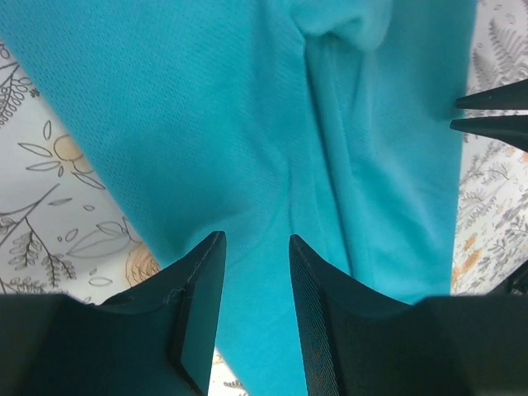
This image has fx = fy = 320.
The gap from the gripper tips to the fabric near (261, 121) is around 6 cm.
